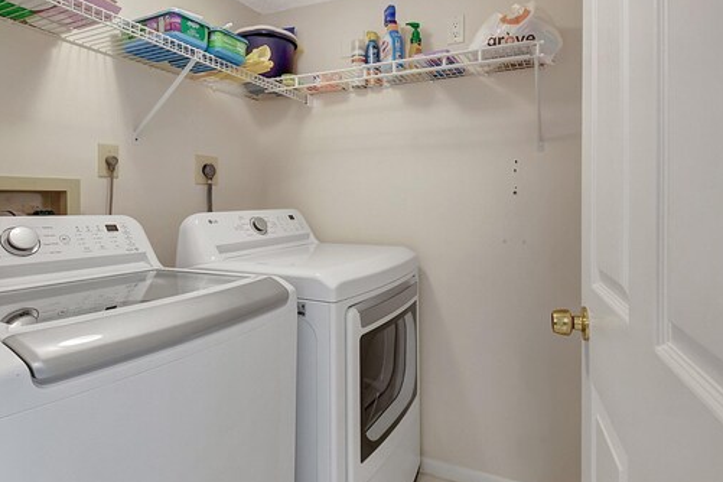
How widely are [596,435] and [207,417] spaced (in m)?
0.75

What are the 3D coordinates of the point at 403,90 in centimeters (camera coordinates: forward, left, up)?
(212, -19, 69)

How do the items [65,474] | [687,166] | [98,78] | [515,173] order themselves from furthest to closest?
[515,173] > [98,78] > [65,474] > [687,166]

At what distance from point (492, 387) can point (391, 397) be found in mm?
528

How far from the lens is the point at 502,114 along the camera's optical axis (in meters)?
1.97

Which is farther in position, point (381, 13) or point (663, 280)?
point (381, 13)

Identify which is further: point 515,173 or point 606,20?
point 515,173

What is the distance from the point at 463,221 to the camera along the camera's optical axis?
205cm

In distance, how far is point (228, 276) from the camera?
1.26m

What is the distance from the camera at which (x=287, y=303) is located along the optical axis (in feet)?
3.84

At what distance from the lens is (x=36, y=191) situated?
1.39 meters

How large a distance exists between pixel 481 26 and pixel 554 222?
85 centimetres

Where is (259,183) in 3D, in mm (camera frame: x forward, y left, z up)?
(2420, 547, 303)

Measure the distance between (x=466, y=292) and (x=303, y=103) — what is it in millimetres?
1223

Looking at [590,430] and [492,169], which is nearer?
[590,430]

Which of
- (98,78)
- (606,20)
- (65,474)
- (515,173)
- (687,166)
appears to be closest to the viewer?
(687,166)

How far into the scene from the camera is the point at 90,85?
1546 mm

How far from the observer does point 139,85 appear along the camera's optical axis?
5.66ft

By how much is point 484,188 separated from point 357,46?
0.83m

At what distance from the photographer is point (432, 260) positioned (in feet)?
6.92

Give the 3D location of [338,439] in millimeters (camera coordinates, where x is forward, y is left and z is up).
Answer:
(1326, 69, -577)

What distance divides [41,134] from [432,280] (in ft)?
5.21

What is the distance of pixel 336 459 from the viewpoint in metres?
1.32
